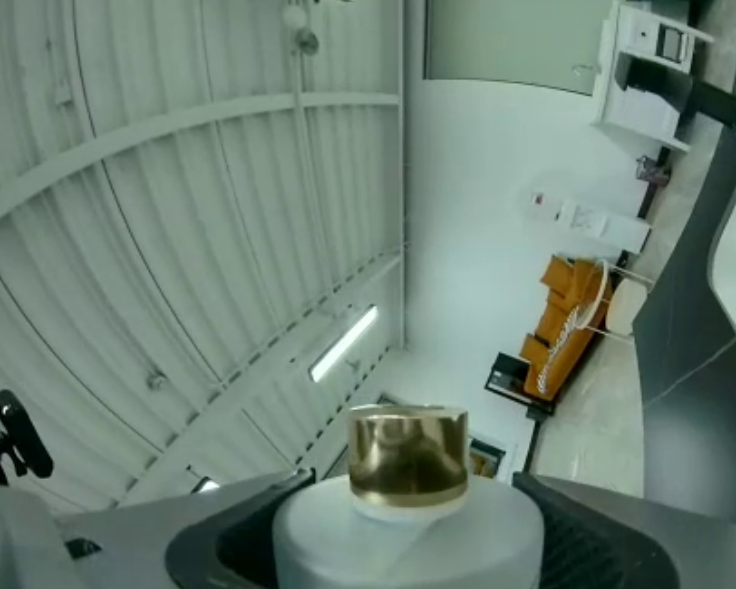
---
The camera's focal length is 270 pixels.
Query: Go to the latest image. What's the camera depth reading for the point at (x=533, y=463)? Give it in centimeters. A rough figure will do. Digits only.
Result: 292
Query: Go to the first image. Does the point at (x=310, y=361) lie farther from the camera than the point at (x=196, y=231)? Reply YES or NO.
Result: YES
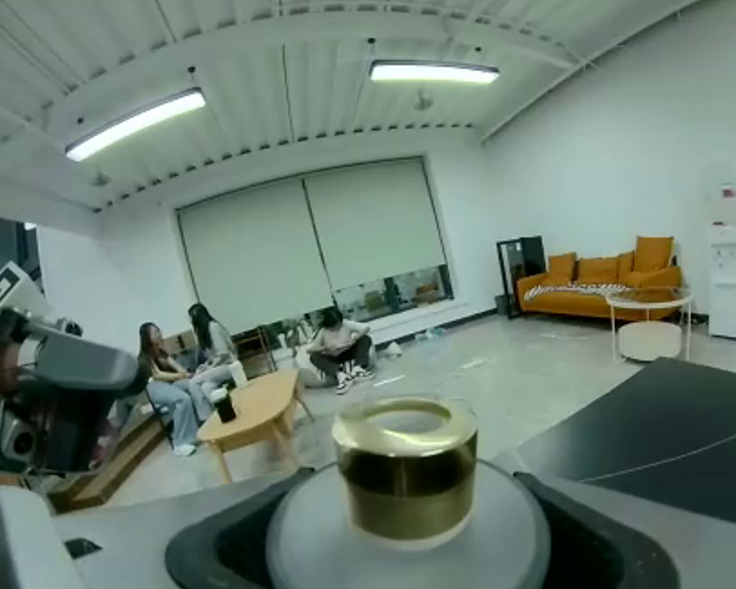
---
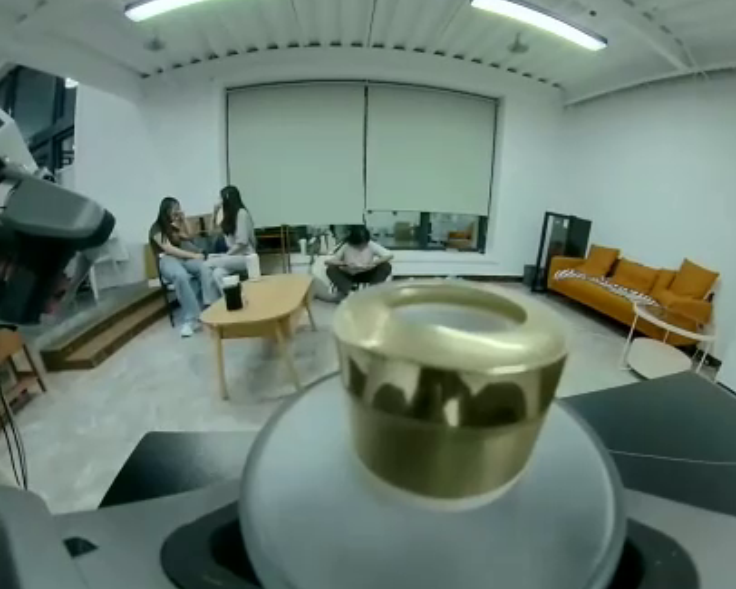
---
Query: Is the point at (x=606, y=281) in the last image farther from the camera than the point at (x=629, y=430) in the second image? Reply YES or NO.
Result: YES
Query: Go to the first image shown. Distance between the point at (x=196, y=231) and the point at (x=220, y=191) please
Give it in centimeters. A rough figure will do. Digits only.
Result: 31
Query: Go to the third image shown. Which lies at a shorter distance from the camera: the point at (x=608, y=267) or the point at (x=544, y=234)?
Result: point at (x=608, y=267)
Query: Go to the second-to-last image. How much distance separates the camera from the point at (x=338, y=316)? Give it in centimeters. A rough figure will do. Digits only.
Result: 282
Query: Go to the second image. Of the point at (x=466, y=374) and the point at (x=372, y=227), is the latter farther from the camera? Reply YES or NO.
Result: YES
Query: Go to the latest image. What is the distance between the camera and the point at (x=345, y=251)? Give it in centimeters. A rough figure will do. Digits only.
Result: 292
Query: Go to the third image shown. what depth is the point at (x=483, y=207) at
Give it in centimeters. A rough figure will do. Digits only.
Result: 375
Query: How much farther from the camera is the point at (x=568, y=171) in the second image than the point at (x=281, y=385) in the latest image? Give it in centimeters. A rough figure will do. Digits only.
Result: 113
